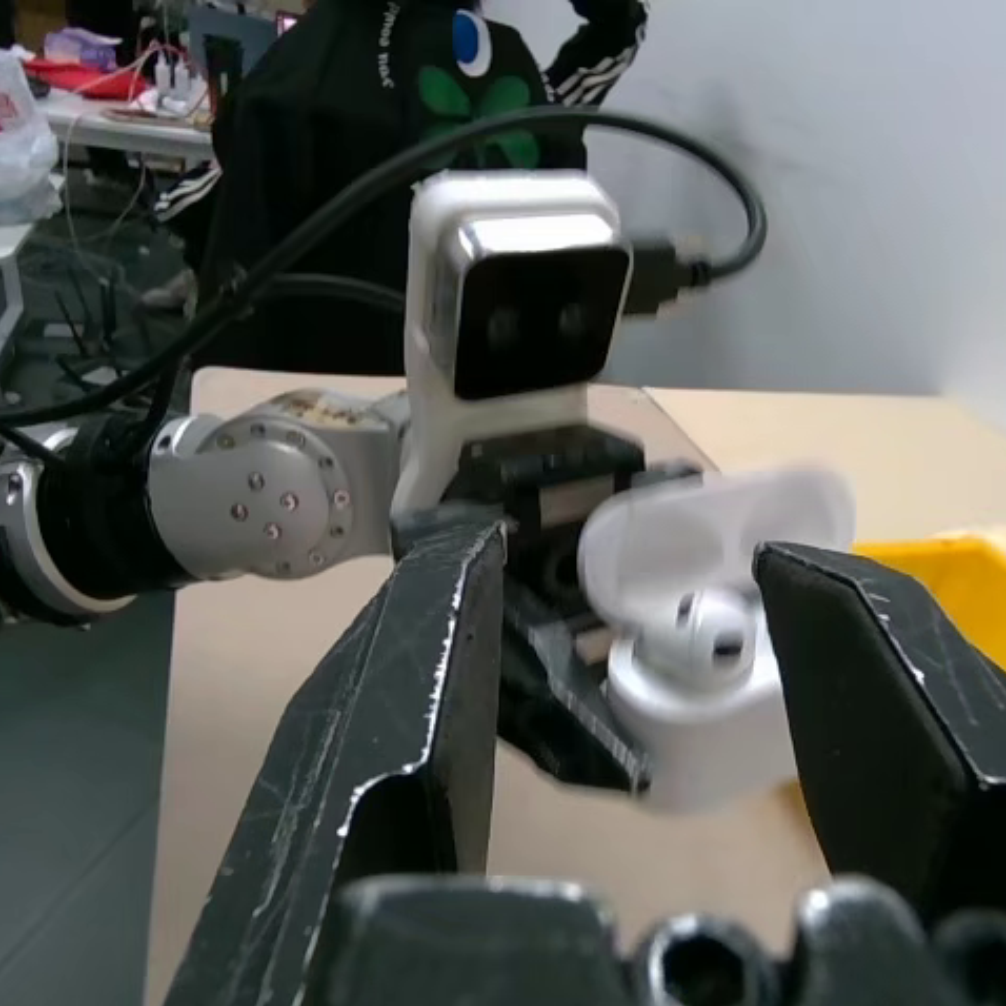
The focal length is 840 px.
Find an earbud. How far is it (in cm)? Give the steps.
Position in the image: (701, 642)
Edges: (648, 624), (754, 650)
Size in pixels = √((754 - 648)² + (650 - 624)²) = 109 px
True size ≈ 1.6 cm
Distance = focal length · true size / size in pixels = 840 · 1.6 / 109 = 12.3 cm
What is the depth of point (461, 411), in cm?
20.0
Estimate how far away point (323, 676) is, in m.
0.067
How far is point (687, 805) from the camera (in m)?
0.134
